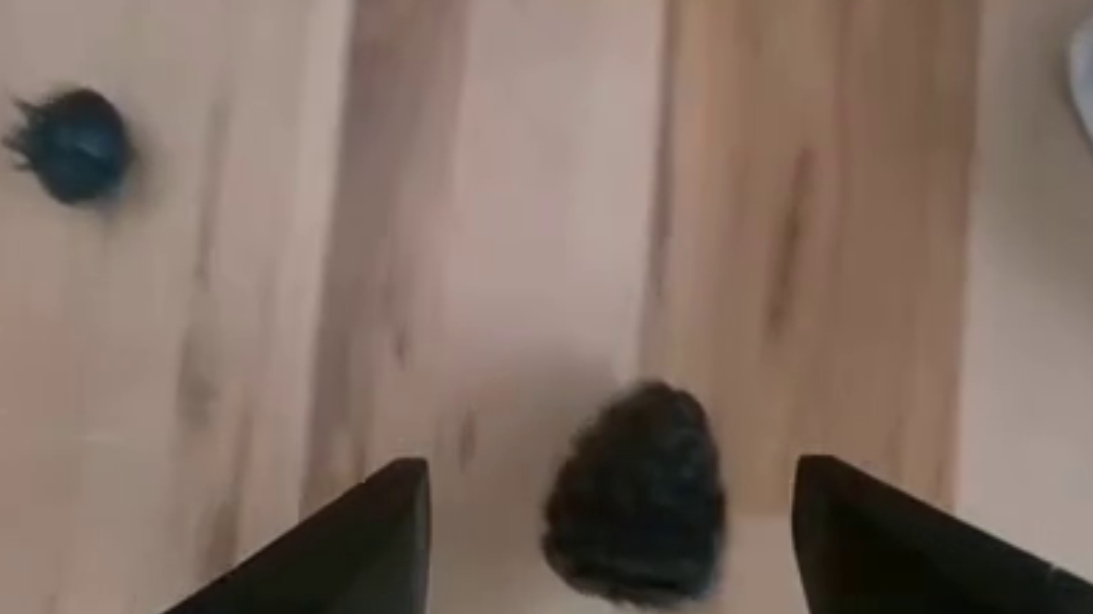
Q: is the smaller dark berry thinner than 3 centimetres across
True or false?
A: true
